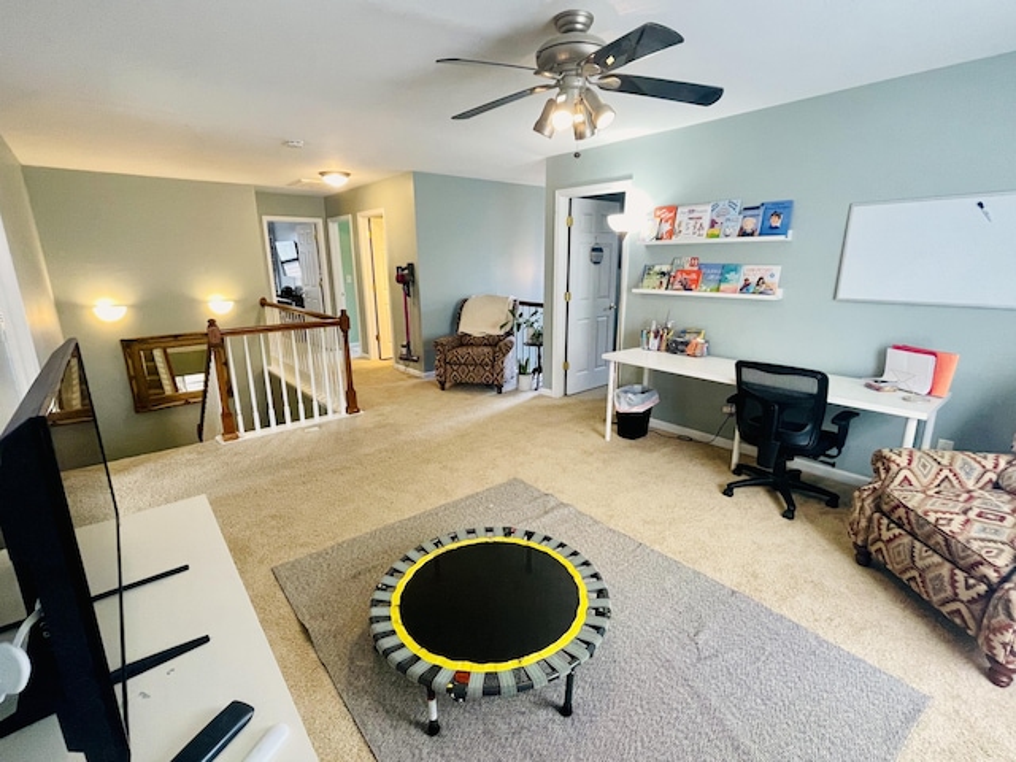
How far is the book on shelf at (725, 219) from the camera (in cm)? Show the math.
Endpoints: (723, 200), (723, 237)
Actual span ≈ 27.5 cm
Span in the image = 237 - 200 = 37 px
Focal length ≈ 460 px
Depth = focal length · actual span / span in the image = 460 · 27.5 / 37 = 341.9 cm
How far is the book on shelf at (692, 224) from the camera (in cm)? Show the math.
Endpoints: (692, 205), (692, 240)
Actual span ≈ 27.4 cm
Span in the image = 240 - 205 = 35 px
Depth = focal length · actual span / span in the image = 460 · 27.4 / 35 = 360.1 cm
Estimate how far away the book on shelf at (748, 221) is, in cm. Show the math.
Endpoints: (751, 206), (747, 236)
Actual span ≈ 21.7 cm
Span in the image = √((751 - 747)² + (236 - 206)²) = 30 px
Depth = focal length · actual span / span in the image = 460 · 21.7 / 30 = 332.7 cm
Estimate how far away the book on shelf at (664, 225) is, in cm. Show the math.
Endpoints: (665, 205), (665, 240)
Actual span ≈ 28.1 cm
Span in the image = 240 - 205 = 35 px
Depth = focal length · actual span / span in the image = 460 · 28.1 / 35 = 369.3 cm
